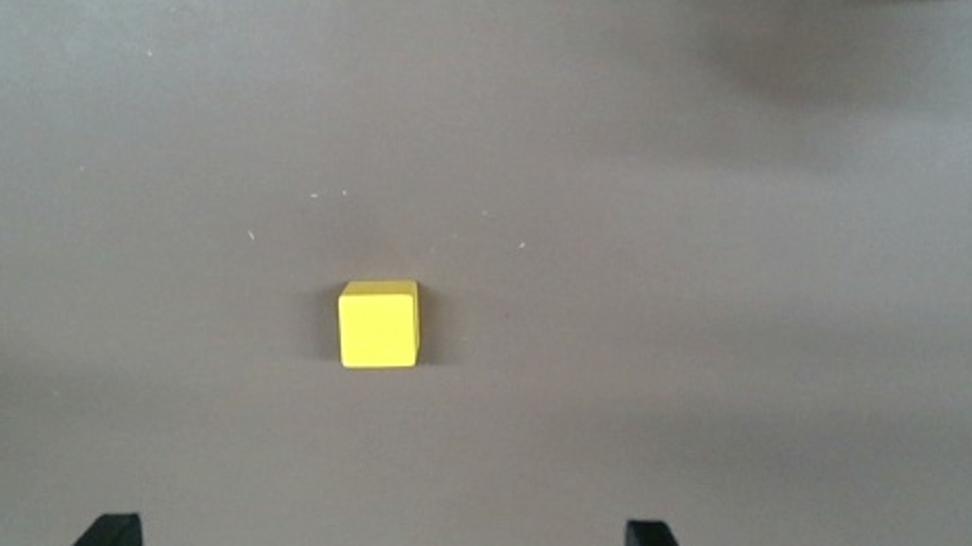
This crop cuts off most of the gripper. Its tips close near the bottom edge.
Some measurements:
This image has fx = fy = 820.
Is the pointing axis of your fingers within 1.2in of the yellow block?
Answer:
No
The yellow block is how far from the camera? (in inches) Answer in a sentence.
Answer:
The depth at the yellow block is 21.3in.
